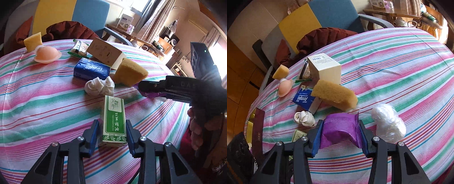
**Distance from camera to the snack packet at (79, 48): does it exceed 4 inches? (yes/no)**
Yes.

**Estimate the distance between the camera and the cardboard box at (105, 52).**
7.9 inches.

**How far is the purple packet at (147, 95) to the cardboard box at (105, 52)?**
5.8 inches.

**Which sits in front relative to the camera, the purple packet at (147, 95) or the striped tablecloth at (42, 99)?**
The striped tablecloth.

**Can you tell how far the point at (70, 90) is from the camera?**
5.8 inches.

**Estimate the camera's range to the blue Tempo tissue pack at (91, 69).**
6.4 inches.

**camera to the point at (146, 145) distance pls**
2.6 inches.

